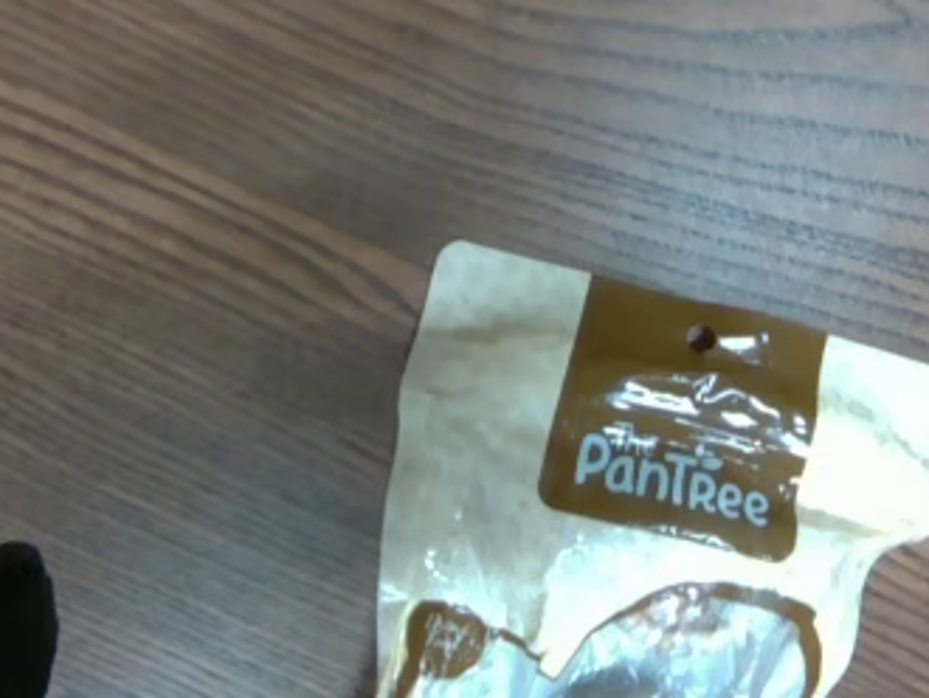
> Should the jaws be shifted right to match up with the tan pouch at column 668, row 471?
Yes
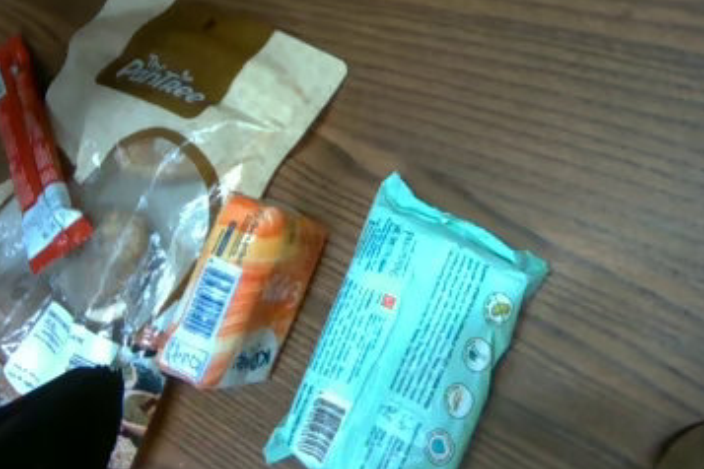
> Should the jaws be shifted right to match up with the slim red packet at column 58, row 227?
No
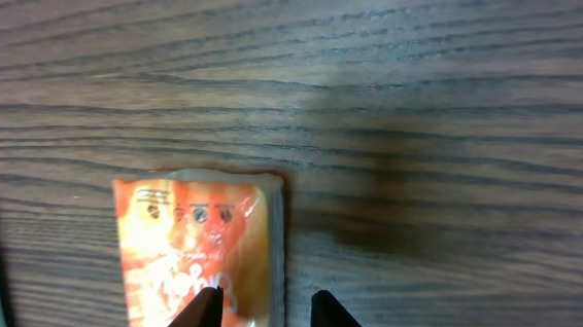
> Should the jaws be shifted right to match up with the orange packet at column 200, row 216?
No
